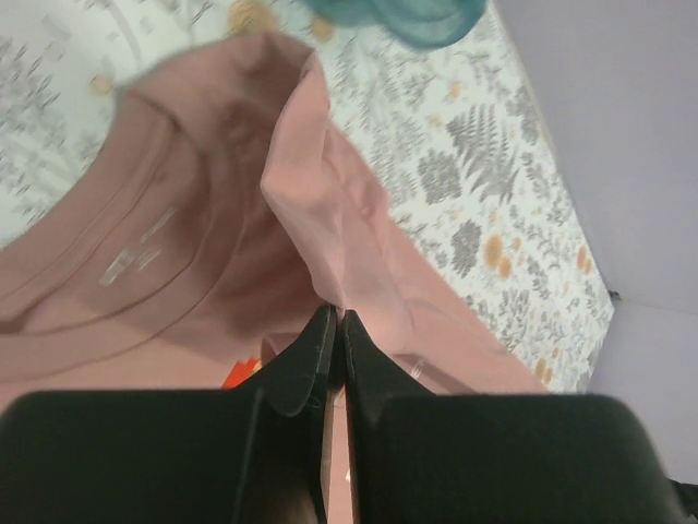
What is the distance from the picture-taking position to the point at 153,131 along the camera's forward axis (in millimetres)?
235

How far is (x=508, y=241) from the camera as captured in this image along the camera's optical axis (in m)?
0.53

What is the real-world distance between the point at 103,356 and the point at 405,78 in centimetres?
30.9

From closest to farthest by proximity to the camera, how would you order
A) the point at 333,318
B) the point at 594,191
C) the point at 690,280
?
the point at 333,318 < the point at 594,191 < the point at 690,280

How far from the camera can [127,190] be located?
0.23 meters

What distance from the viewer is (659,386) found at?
0.78 meters

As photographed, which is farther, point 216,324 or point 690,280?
point 690,280

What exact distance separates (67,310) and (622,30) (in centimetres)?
53.4

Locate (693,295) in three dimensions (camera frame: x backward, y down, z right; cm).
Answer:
(-73.8, 5.1, 61.7)

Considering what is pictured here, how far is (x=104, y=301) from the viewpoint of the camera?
0.23m

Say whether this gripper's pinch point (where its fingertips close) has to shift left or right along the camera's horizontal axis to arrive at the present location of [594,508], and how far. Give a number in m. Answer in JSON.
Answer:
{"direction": "right", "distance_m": 0.018}

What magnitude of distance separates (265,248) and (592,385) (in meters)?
0.83

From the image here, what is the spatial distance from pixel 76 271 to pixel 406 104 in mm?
283

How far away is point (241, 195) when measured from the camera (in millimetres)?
266

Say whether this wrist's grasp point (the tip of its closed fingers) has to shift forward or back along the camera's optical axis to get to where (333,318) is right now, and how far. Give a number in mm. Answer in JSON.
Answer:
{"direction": "back", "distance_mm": 19}

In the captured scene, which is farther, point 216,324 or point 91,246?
point 216,324

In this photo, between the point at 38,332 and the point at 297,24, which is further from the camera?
the point at 297,24

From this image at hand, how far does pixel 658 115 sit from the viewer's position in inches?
18.80

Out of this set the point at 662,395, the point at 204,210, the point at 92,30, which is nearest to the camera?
the point at 92,30

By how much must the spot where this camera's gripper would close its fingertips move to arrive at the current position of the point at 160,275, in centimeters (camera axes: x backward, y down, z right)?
(-9.8, -1.2, -10.3)

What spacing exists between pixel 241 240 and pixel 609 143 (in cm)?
51.4

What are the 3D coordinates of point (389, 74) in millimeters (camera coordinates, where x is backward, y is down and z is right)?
(-351, -157, 41)

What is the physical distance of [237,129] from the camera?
0.26 m

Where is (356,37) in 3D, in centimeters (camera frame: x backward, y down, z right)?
(-32.3, -17.3, 1.2)

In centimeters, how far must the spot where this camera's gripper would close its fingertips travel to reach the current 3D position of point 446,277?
31.8

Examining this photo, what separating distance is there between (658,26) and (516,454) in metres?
0.53

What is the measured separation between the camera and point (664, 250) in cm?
67.1
